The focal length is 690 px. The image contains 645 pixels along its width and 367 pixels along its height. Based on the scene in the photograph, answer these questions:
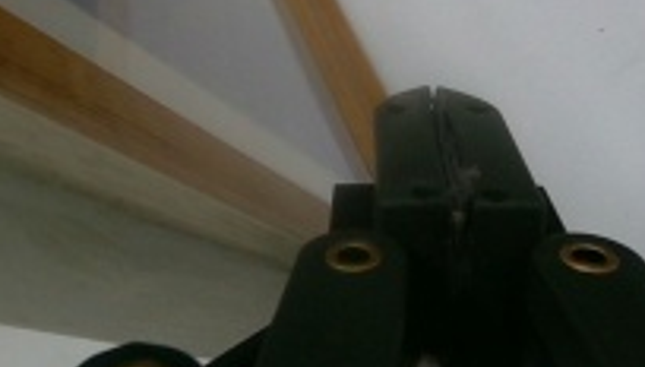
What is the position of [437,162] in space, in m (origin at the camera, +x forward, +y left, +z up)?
(0.089, -0.015, 0.003)

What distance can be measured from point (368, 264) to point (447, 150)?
26mm

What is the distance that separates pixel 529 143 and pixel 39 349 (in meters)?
0.157

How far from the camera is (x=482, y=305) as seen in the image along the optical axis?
0.082 metres

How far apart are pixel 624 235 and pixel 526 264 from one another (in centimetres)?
13.3

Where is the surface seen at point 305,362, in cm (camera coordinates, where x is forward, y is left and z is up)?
(6.0, 0.1, -1.5)

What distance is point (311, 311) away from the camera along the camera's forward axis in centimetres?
6.6

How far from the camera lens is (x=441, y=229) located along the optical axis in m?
0.081

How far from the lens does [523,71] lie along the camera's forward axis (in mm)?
231

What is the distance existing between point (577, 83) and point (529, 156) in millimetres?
34

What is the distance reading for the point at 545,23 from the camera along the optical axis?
240mm

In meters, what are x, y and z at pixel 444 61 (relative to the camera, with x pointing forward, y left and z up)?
(0.237, -0.043, 0.043)

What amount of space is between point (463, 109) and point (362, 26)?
146 mm

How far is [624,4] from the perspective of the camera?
9.44 inches

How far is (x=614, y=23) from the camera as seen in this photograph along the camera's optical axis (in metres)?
0.236

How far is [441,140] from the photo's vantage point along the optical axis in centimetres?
9.5

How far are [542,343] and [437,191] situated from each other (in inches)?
0.82

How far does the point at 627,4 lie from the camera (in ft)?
0.786
